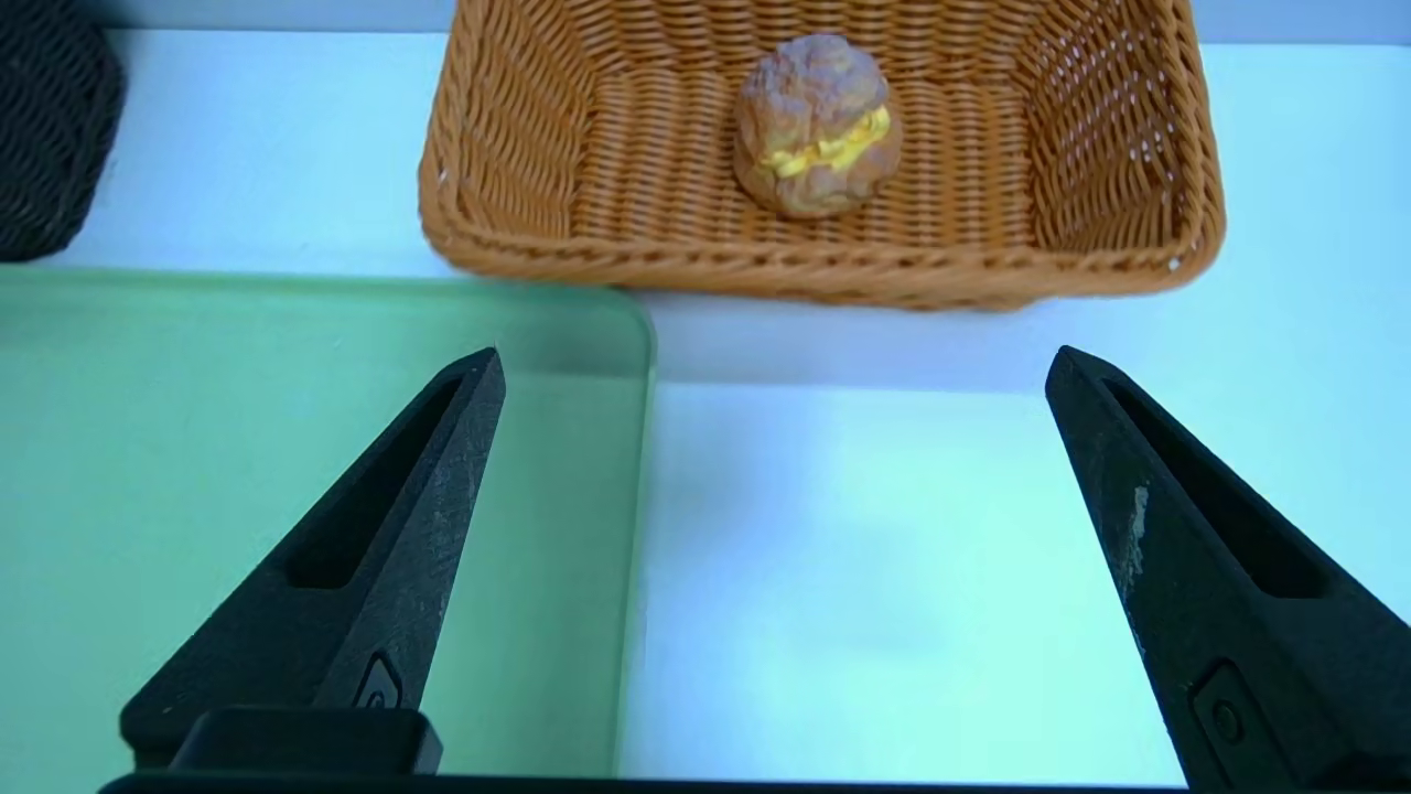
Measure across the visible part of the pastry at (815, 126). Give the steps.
Actual size ≈ 7.2 cm
Opposite edges: (736, 126), (901, 126)
Apparent size = 901 - 736 = 165 px
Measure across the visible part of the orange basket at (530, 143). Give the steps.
Actual size ≈ 29.3 cm
Opposite edges: (423, 155), (1217, 155)
Apparent size = 1217 - 423 = 794 px
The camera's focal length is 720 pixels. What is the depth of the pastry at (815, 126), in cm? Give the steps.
Depth = focal length × actual size / apparent size = 720 × 7.2 / 165 = 31.4 cm
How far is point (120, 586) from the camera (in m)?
0.31
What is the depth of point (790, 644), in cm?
29.2
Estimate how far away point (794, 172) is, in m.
0.31
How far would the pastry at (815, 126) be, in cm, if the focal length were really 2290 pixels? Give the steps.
Depth = focal length × actual size / apparent size = 2290 × 7.2 / 165 = 99.9 cm
